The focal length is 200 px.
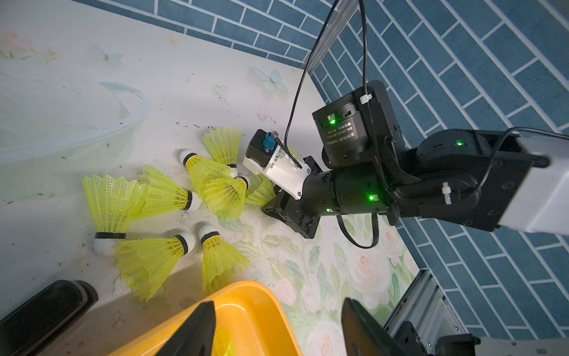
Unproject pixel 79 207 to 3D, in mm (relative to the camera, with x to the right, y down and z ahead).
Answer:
(-227, 18, 228)

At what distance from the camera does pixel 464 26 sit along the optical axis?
1.370 ft

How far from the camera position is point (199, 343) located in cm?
7.4

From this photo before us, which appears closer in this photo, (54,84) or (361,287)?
(54,84)

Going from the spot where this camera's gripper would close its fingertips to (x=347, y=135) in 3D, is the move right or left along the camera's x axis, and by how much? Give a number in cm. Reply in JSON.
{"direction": "right", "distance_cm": 6.0}

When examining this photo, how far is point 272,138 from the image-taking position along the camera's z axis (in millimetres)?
247

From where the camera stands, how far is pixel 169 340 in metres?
0.07

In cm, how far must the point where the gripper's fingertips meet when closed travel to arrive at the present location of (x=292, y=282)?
25.2

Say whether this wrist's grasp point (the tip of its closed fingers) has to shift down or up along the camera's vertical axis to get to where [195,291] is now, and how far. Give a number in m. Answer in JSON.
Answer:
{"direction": "down", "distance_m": 0.069}

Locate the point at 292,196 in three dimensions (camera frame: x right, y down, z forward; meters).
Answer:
(0.019, 0.008, 0.266)

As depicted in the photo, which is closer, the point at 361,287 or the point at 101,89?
the point at 101,89

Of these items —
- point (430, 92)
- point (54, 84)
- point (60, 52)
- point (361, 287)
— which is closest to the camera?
point (54, 84)

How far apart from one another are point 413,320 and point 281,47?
2.461 ft

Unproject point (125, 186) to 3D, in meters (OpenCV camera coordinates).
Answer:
(-0.163, -0.004, 0.214)

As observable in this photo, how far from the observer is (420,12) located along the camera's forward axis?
0.46m

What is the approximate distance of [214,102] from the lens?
407mm

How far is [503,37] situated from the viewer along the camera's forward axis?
384 millimetres

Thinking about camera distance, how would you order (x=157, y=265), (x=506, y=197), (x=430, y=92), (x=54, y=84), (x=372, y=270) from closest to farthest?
(x=506, y=197), (x=157, y=265), (x=54, y=84), (x=372, y=270), (x=430, y=92)

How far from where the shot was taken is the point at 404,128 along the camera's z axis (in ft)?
1.78

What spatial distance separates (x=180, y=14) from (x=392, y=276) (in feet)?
2.41

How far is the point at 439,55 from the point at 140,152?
0.64 metres

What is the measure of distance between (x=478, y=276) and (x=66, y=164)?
830 millimetres

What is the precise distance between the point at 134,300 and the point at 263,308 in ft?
0.48

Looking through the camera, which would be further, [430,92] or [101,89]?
[430,92]

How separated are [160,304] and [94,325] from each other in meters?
0.06

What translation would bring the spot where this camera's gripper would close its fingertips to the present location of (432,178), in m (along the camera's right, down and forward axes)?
(0.119, -0.059, 0.059)

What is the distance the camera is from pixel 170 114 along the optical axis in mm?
340
